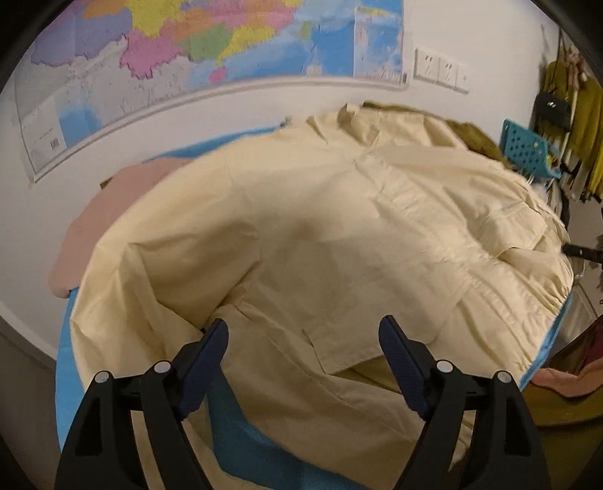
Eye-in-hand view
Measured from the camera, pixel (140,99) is 271 millimeters away.
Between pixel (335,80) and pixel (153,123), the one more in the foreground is pixel (153,123).
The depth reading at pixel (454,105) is 451 millimeters.
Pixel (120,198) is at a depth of 283 millimeters.
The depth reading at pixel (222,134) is 396 millimeters.
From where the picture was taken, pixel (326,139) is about 370 millimeters away.
